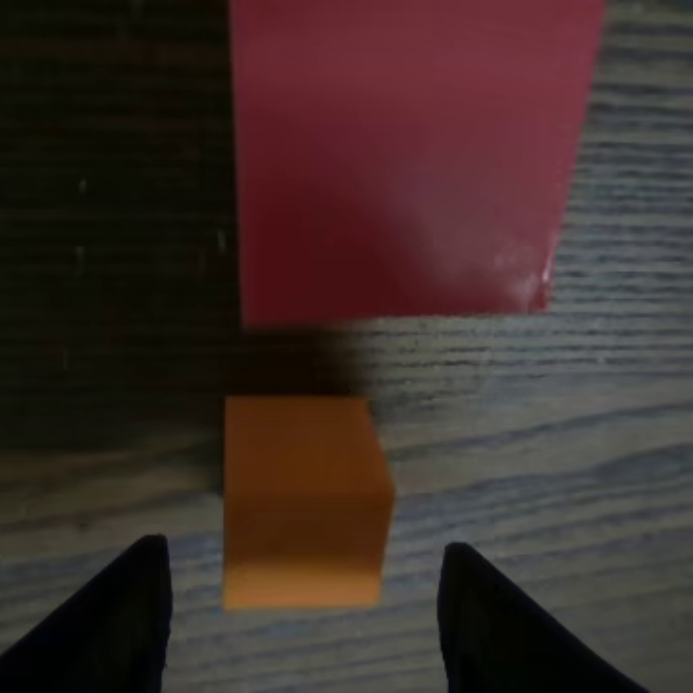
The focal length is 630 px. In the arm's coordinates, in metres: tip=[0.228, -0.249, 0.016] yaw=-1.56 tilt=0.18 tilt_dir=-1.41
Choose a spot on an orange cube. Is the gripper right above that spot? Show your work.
Orange cube: pixel (301, 503)
Where the gripper would land: (298, 578)
Gap right in the image ≈ 0.001 m
Gap up in the image ≈ 0.016 m
Image right, in the arm's axes = (cos(yaw), sin(yaw)) = (cos(-1.56), sin(-1.56)) = (0.011, -1.000)
Image up, in the arm's axes = (-sin(yaw), cos(yaw)) = (1.000, 0.011)
Move = gap right × image right + gap up × image up = 0.001 × (0.011, -1.000) + 0.016 × (1.000, 0.011) = (0.016, -0.001) m
New position = tip + move = (0.228, -0.249) + (0.016, -0.001) = (0.244, -0.250) m
Length of the move = √(0.016² + (-0.001)²) = 0.016 m
Lined up (within 0.02 m)? 0.016 < 0.02, so yes
